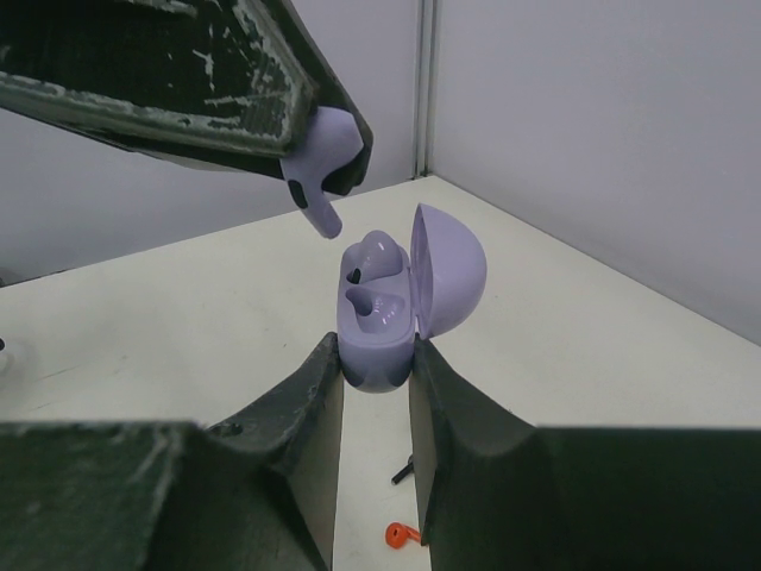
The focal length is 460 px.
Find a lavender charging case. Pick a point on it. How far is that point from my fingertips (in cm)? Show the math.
Where the fingertips would meet: at (377, 343), depth ~ 14.9 cm
Lavender charging case: at (436, 290), depth ~ 10.7 cm
Ahead = object depth - fingertip depth = 10.7 - 14.9 = -4.2 cm
Right of the fingertips ~ 1.4 cm
Down from the fingertips ~ -1.7 cm
Distance = sqrt(ahead**2 + right**2 + down**2) = sqrt((-4.2)**2 + 1.4**2 + (-1.7)**2) = 4.7 cm
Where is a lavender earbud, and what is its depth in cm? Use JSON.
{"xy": [378, 255], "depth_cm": 13.1}
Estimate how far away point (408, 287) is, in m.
0.126
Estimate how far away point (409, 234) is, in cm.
68.6
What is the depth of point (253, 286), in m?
0.578
